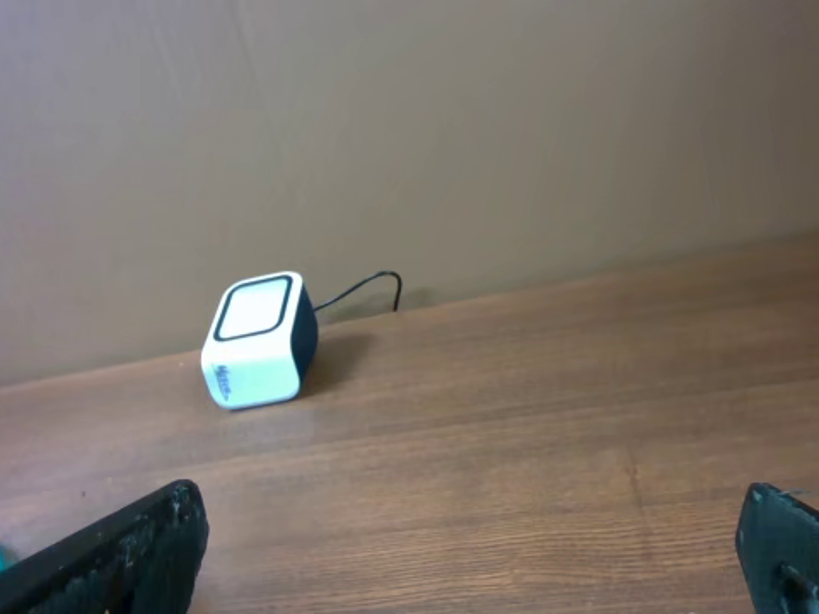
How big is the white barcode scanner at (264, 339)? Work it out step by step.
Real span ~ 10.7 cm
Edges: (204, 350), (316, 330)
Span in the image = sqrt((316 - 204)**2 + (350 - 330)**2) = 114 px
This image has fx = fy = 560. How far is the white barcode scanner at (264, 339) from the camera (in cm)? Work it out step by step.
Depth = focal length * real span / span in the image = 560 * 10.7 / 114 = 52.6 cm
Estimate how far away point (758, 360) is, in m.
0.418
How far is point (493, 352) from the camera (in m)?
0.519
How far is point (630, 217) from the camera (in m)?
0.614
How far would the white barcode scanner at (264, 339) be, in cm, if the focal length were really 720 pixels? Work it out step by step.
Depth = focal length * real span / span in the image = 720 * 10.7 / 114 = 67.6 cm
